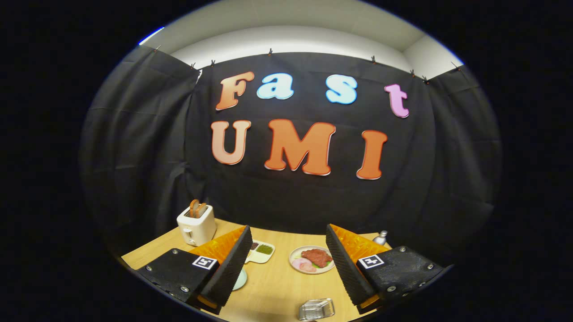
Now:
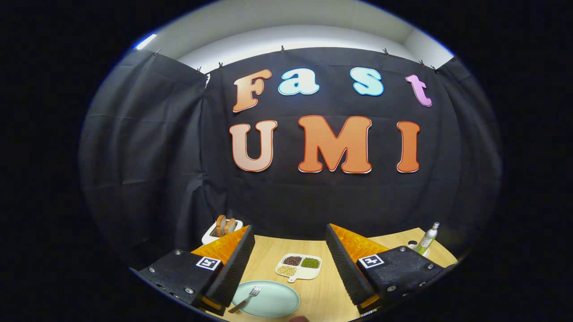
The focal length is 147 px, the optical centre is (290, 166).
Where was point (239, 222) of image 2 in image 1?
[209, 207]
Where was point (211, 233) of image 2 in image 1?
[185, 214]
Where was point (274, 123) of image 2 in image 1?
[248, 123]
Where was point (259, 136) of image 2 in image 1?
[235, 133]
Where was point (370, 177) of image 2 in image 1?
[329, 179]
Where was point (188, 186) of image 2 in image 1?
[171, 173]
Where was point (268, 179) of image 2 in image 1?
[239, 172]
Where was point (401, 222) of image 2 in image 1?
[361, 225]
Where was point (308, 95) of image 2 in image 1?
[282, 99]
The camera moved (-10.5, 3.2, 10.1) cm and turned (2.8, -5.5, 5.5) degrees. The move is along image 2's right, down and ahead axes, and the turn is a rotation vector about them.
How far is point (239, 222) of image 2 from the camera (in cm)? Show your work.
Match in image 1: (209, 207)
Lens distortion: too large to triangulate
Depth ~ 51.5 cm
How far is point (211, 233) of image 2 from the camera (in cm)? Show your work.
Match in image 1: (185, 214)
Lens distortion: too large to triangulate
Depth ~ 40.6 cm
